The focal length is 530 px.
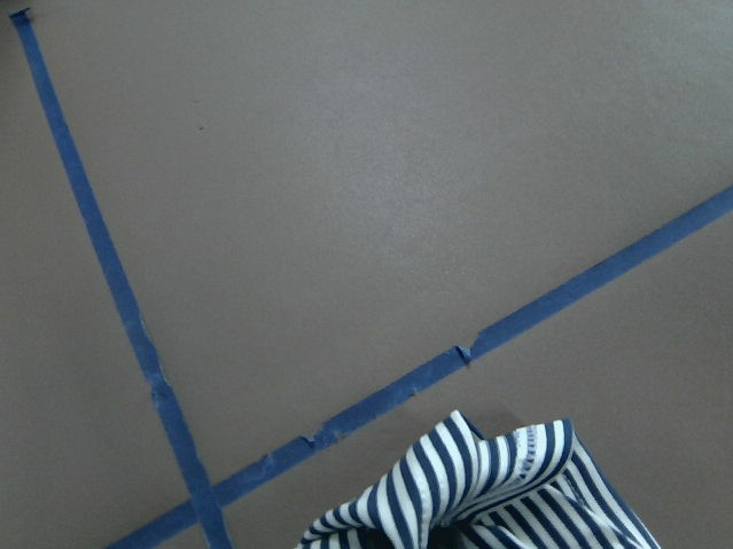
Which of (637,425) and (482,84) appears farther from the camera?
(482,84)

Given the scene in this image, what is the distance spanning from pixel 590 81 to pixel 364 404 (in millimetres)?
213

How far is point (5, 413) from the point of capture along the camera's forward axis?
246 millimetres

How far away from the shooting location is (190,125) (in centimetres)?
30.6

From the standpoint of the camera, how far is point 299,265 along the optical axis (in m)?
0.262

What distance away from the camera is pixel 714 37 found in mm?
295

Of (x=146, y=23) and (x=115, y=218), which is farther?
(x=146, y=23)

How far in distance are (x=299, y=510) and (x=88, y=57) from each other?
0.997 feet

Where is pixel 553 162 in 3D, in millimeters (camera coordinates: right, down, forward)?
(96, -58, 273)

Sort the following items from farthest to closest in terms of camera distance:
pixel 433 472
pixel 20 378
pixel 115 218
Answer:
pixel 115 218
pixel 20 378
pixel 433 472

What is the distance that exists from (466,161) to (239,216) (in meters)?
0.122

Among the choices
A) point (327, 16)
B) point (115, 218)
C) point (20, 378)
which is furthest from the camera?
point (327, 16)

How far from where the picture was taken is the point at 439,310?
245 millimetres

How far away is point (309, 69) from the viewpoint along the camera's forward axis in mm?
315

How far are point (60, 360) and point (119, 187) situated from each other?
0.322 feet

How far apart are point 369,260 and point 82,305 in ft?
0.476

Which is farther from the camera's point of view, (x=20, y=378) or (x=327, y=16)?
(x=327, y=16)

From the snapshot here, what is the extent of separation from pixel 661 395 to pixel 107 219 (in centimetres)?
28.2

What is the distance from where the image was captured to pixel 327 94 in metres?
0.306

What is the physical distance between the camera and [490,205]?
0.871ft

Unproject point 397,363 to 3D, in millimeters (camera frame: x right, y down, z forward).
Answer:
(14, 40, 236)

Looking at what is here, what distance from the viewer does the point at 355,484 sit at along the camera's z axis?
0.714 feet

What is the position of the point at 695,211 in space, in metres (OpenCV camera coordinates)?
(0.158, -0.030, 0.254)
